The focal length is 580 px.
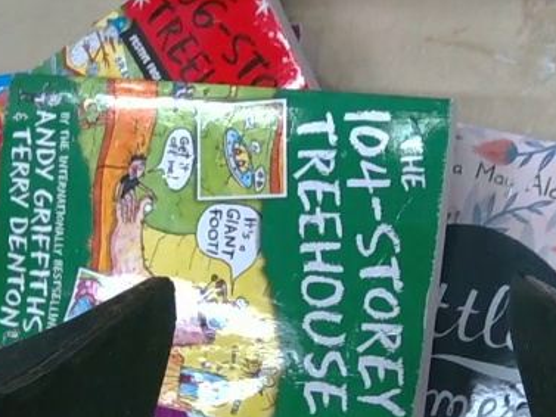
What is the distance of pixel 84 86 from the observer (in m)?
0.258

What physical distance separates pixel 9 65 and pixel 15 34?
0.067 ft

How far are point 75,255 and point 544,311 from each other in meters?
0.198

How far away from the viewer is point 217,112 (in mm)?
234

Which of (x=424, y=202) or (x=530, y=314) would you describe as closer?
(x=530, y=314)

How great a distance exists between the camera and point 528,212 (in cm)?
21.7

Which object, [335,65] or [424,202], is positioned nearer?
[424,202]

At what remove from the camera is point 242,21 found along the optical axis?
0.857 feet

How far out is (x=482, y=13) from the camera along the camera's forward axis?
0.260 m

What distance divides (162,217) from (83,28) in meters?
0.183

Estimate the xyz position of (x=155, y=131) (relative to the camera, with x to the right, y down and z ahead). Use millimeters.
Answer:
(-49, -31, 244)

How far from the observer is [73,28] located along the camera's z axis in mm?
370

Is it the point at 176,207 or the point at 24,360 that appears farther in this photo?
the point at 176,207

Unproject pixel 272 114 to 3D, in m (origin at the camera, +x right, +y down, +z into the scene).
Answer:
(-0.002, -0.036, 0.225)

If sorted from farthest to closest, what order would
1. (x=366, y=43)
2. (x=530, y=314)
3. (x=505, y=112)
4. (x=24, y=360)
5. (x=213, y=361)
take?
(x=366, y=43) → (x=505, y=112) → (x=213, y=361) → (x=530, y=314) → (x=24, y=360)

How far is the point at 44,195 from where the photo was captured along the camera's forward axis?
264 millimetres

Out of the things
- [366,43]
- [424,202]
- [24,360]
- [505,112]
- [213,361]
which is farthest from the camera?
[366,43]

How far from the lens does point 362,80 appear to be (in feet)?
0.929

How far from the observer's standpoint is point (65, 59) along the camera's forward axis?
0.307 m

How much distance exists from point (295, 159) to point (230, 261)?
0.047 m

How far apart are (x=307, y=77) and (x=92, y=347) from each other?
17.3 centimetres

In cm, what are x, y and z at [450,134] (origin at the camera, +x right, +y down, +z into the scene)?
(6.1, -2.6, 20.2)

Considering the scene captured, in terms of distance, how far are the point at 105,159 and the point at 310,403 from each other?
0.131 m
